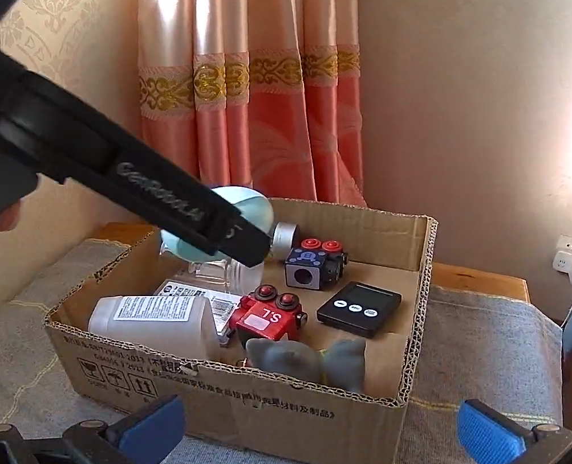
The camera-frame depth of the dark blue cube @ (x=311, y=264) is 15 inches.
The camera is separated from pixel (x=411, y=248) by 17 inches.
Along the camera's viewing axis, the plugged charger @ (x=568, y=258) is 39 inches out.
